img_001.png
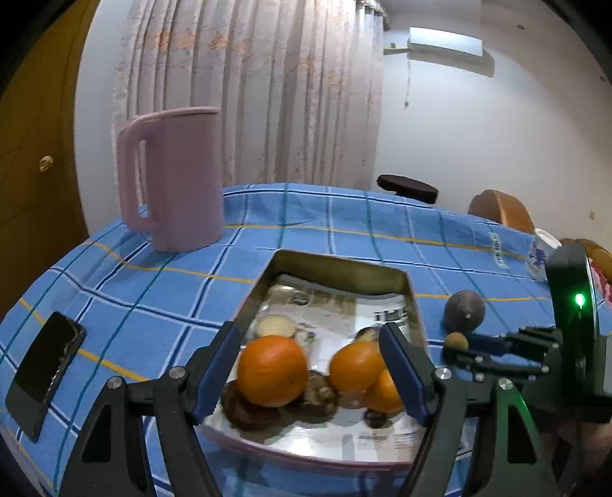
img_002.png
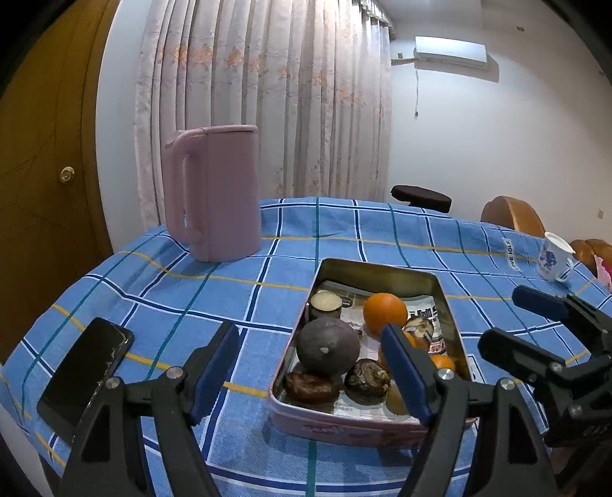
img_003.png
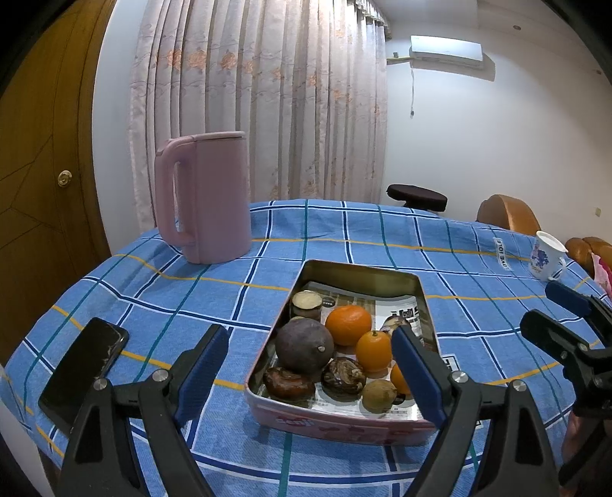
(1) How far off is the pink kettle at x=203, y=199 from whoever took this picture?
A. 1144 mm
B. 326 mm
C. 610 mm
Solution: B
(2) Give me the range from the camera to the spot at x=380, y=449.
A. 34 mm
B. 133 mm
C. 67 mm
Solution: B
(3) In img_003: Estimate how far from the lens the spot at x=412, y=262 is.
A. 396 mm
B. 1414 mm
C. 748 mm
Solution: A
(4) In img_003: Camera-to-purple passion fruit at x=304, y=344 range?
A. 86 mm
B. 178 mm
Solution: B
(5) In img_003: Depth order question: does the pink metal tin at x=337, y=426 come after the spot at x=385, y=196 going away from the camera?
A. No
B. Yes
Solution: A
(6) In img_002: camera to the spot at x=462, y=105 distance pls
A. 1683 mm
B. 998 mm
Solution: A
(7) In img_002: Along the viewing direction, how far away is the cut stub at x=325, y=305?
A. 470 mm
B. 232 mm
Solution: B
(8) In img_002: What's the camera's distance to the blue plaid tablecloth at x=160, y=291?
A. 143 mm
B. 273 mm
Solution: B
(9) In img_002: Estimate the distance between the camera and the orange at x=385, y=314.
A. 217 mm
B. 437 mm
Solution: A
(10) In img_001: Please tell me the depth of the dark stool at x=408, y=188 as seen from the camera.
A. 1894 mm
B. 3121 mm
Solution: A
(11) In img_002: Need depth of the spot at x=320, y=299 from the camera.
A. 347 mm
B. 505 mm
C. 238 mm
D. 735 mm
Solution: C
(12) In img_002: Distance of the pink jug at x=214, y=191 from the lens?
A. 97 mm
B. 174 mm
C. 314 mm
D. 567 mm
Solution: C
